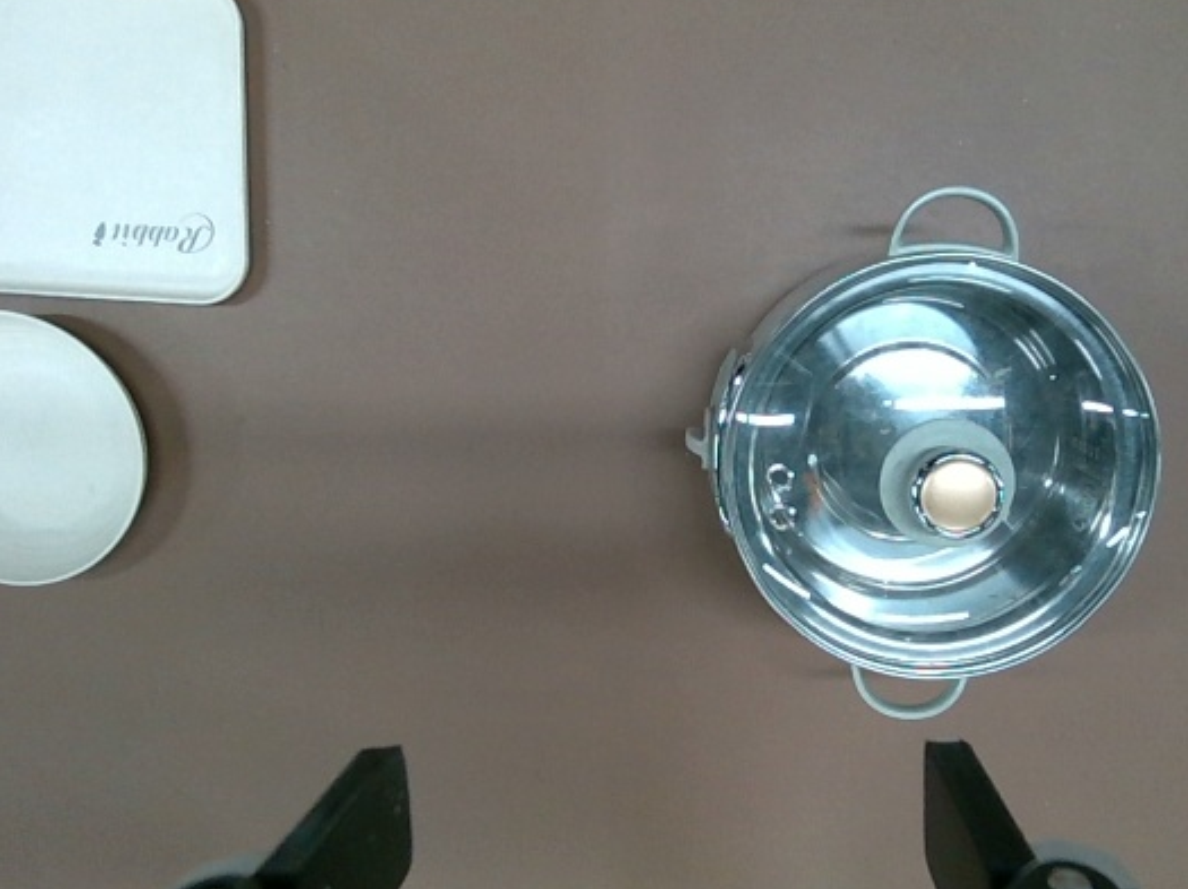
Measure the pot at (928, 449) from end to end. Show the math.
Real size ≈ 24.2 cm
Endpoints: (761, 589), (1112, 328)
Size in pixels = sqrt((1112 - 761)^2 + (589 - 328)^2) = 437 px
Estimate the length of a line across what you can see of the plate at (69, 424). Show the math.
Real size ≈ 17.6 cm
Endpoints: (71, 335), (71, 575)
Size in pixels = 575 - 335 = 240 px
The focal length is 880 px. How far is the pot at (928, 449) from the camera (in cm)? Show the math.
Depth = focal length * real size / size in pixels = 880 * 24.2 / 437 = 48.7 cm
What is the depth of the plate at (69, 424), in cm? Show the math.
Depth = focal length * real size / size in pixels = 880 * 17.6 / 240 = 64.5 cm
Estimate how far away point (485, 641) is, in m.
0.654
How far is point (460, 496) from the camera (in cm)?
63.8
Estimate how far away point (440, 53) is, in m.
0.589
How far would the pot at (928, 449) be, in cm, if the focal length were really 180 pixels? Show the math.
Depth = focal length * real size / size in pixels = 180 * 24.2 / 437 = 10.0 cm
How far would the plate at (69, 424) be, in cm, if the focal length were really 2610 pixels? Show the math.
Depth = focal length * real size / size in pixels = 2610 * 17.6 / 240 = 191.4 cm
